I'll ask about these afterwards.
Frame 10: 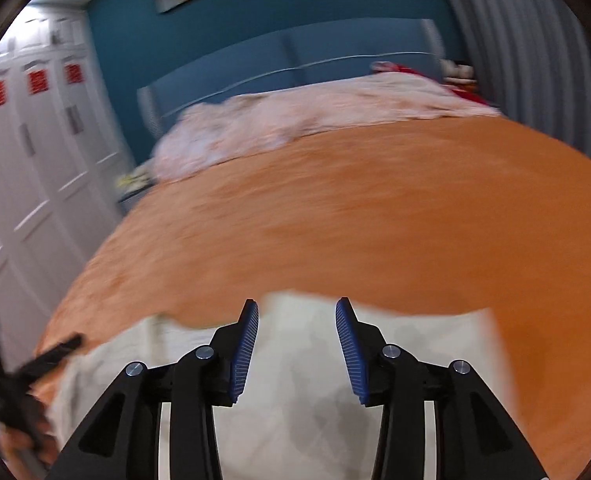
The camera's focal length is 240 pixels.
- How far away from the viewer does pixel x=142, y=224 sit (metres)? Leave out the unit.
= 0.65
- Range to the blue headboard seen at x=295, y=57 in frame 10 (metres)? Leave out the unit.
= 1.13
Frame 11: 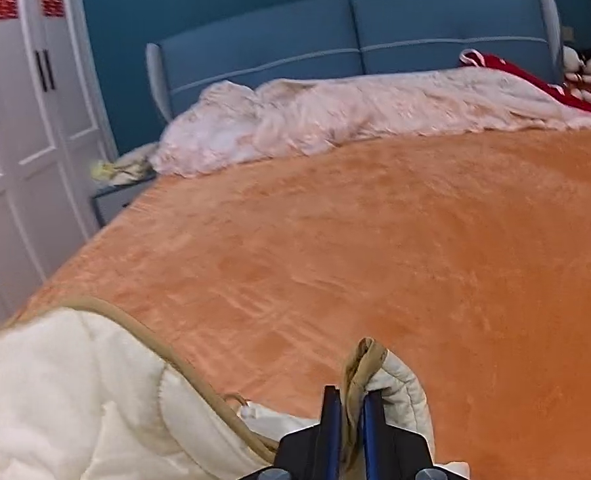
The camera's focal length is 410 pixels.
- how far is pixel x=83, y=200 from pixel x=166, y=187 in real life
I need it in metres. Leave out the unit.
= 0.80
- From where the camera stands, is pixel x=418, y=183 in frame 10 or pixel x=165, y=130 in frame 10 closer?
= pixel x=418, y=183 in frame 10
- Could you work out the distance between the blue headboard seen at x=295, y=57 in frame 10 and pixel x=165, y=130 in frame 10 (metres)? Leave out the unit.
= 0.91
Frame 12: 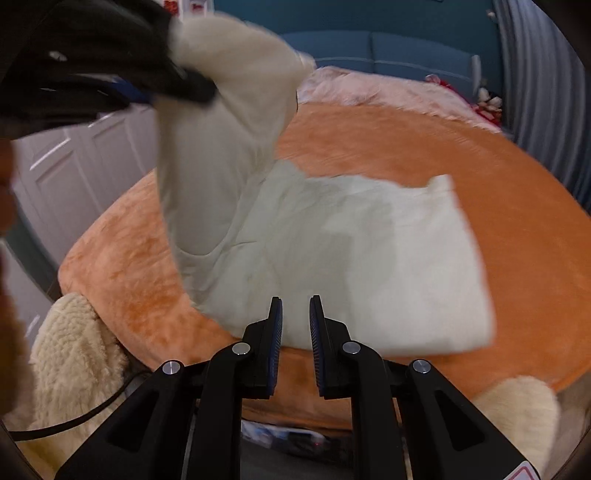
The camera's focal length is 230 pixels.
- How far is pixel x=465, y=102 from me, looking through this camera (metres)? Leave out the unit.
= 1.04
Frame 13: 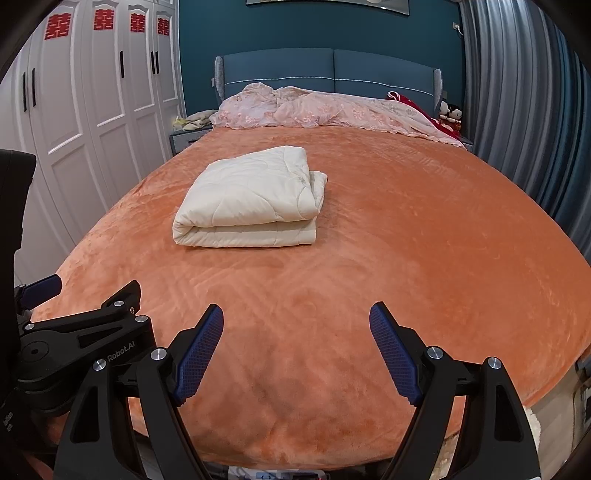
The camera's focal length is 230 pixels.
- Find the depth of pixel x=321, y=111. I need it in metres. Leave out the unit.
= 1.27
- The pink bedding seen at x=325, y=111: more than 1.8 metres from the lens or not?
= no
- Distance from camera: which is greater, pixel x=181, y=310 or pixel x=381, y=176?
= pixel x=381, y=176
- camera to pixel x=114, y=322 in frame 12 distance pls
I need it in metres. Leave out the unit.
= 0.24
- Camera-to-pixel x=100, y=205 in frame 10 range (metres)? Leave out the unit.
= 1.23
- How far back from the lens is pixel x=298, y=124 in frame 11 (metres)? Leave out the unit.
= 1.40
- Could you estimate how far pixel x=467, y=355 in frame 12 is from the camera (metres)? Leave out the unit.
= 0.17
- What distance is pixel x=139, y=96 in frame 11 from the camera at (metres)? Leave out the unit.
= 2.05
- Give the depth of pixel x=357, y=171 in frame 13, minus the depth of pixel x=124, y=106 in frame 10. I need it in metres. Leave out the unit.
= -0.62
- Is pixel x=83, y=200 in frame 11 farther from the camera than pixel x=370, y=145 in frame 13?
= yes
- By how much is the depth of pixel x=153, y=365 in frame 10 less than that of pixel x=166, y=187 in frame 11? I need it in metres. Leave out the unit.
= 1.21
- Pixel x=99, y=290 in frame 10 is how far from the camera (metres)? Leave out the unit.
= 0.41
